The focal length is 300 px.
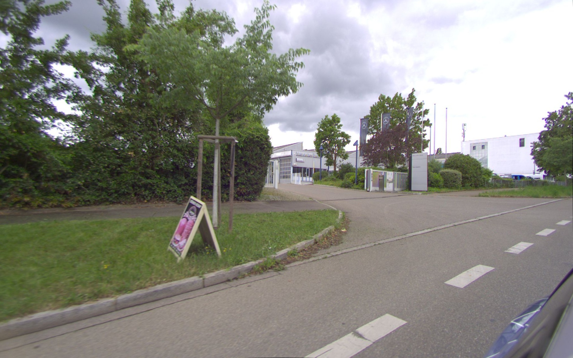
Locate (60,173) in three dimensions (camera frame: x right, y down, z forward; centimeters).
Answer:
(-655, -6, 873)

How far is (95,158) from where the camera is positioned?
9.12 meters

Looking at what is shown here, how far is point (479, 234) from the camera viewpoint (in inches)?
306

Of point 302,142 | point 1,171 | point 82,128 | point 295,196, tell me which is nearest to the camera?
point 1,171

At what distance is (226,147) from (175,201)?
266 cm

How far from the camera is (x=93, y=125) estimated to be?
29.4 feet

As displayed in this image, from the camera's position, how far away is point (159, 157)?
10.0 metres

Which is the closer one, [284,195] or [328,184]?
[284,195]

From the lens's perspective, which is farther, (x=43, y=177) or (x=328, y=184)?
(x=328, y=184)

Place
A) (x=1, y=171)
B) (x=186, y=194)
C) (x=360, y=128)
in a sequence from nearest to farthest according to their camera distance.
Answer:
(x=1, y=171), (x=186, y=194), (x=360, y=128)

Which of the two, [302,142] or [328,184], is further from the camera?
[302,142]

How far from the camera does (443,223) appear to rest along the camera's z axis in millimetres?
9102

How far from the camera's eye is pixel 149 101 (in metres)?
5.77

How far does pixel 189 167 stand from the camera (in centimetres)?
1090

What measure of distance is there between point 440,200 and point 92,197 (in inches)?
674

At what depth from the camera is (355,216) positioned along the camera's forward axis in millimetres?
10232

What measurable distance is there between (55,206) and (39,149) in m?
1.61

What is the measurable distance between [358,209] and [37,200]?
10702 mm

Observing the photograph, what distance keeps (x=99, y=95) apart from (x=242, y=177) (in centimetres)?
561

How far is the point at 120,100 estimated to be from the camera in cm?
947

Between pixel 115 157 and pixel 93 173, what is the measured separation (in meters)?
1.09

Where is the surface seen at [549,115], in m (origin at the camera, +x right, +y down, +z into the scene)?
(36.02, -7.83, 39.97)

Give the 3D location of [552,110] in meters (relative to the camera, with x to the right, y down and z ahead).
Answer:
(34.91, -8.06, 38.30)
